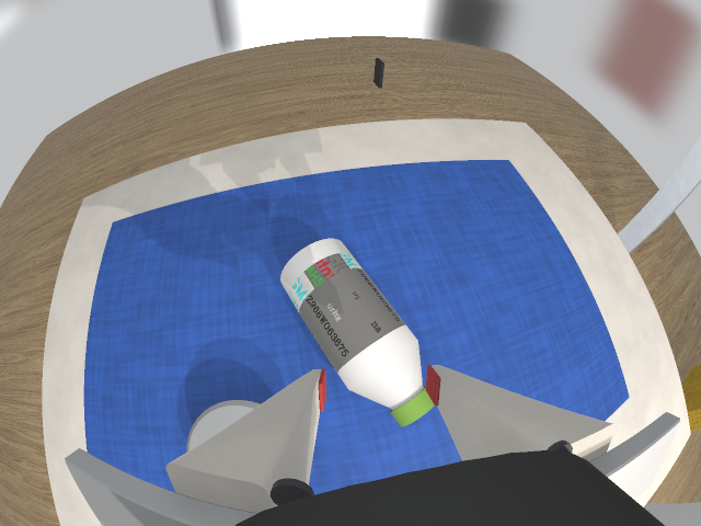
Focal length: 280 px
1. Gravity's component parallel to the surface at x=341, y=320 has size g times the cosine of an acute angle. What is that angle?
about 68 deg
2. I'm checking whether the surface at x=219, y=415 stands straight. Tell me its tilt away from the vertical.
about 90 deg
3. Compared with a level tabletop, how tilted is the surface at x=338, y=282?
about 3 deg
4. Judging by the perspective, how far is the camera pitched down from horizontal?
about 60 deg
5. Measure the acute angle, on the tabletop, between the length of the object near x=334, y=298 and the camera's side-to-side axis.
about 56 deg
